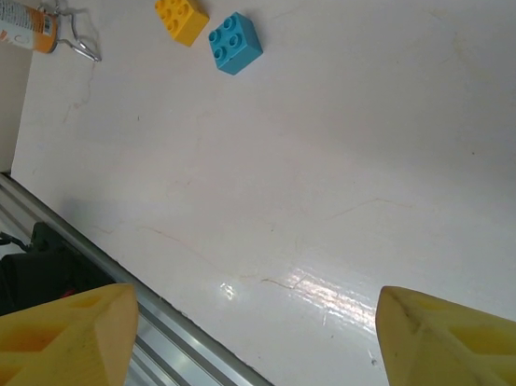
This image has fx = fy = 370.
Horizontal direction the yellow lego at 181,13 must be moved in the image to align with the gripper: right.
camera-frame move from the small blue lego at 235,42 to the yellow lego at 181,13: 4.7 centimetres to the left, 3.9 centimetres up and 4.1 centimetres forward
